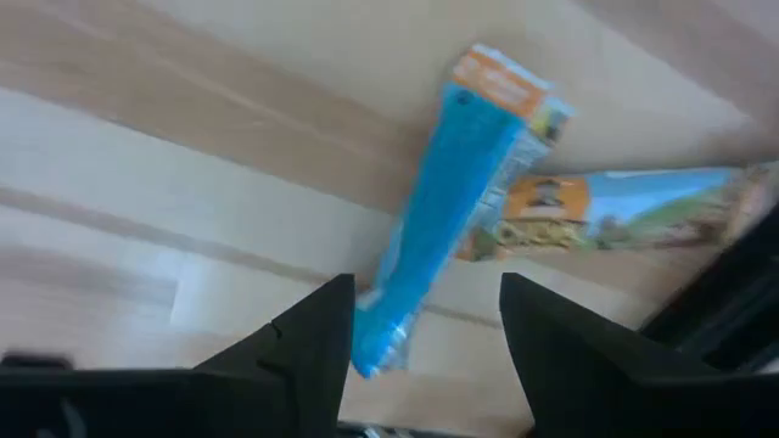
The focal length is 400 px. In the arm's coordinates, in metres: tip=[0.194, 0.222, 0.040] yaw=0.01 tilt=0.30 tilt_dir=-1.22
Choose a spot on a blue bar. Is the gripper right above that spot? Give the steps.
Blue bar: at (429, 225)
Where the gripper would land: (412, 217)
Offset right in the image ≈ 0.005 m
Offset up in the image ≈ -0.002 m
Image right, in the arm's axes = (cos(yaw), sin(yaw)) = (cos(0.01), sin(0.01)) = (1.000, 0.010)
Image up, in the arm's axes = (-sin(yaw), cos(yaw)) = (-0.010, 1.000)
Move = offset right * image right + offset up * image up = 0.005 * (1.000, 0.010) + (-0.002) * (-0.010, 1.000) = (0.005, -0.002) m
Goal = tip + move = (0.194, 0.222) + (0.005, -0.002) = (0.199, 0.220) m
Distance to move = sqrt(0.005^2 + (-0.002)^2) = 0.005 m
Lined up (within 0.02 m)? 0.005 < 0.02, so yes
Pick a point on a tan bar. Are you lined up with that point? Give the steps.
Tan bar: at (633, 208)
Where the gripper would land: (412, 217)
Offset right in the image ≈ 0.089 m
Offset up in the image ≈ -0.008 m, ignoring height (the point only appears above the landing spot because of the viewpoint)
Image right, in the arm's axes = (cos(yaw), sin(yaw)) = (cos(0.01), sin(0.01)) = (1.000, 0.010)
Image up, in the arm's axes = (-sin(yaw), cos(yaw)) = (-0.010, 1.000)
Move = offset right * image right + offset up * image up = 0.089 * (1.000, 0.010) + (-0.008) * (-0.010, 1.000) = (0.089, -0.007) m
Goal = tip + move = (0.194, 0.222) + (0.089, -0.007) = (0.283, 0.215) m
Distance to move = sqrt(0.089^2 + (-0.007)^2) = 0.089 m
Lined up (within 0.02 m)? 0.089 >= 0.02, so no
